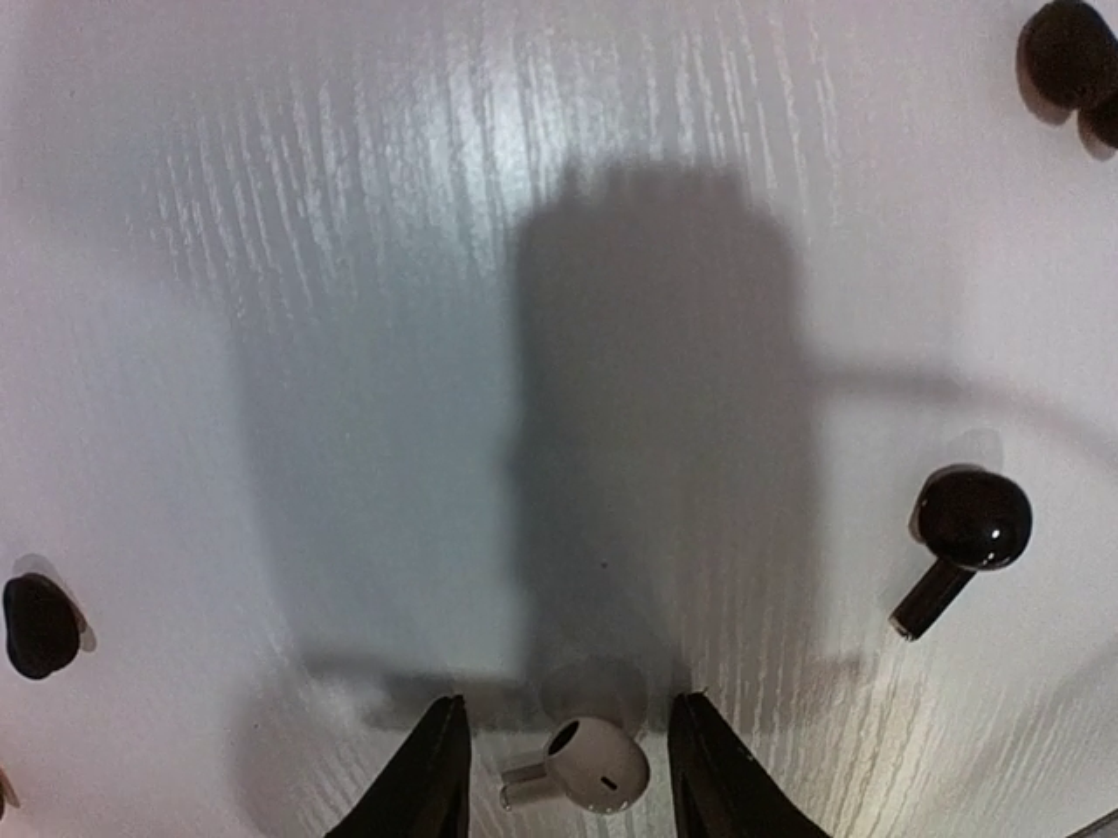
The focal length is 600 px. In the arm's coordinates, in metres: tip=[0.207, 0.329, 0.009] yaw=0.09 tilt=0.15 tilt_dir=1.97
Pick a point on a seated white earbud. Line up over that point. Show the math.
Seated white earbud: pixel (591, 767)
Spot straight below the gripper: (568, 724)
Gap right in the image: about 0.004 m
Gap up in the image: about 0.001 m
Image right, in the arm's axes = (cos(yaw), sin(yaw)) = (cos(0.09), sin(0.09)) = (0.996, 0.090)
Image up, in the arm's axes = (-sin(yaw), cos(yaw)) = (-0.090, 0.996)
Move = gap right * image right + gap up * image up = 0.004 * (0.996, 0.090) + 0.001 * (-0.090, 0.996) = (0.004, 0.001) m
Target = tip + move = (0.207, 0.329) + (0.004, 0.001) = (0.211, 0.330) m
Distance to move = sqrt(0.004^2 + 0.001^2) = 0.004 m
Lined up before the move (within 0.02 m)? 0.004 < 0.02, so yes
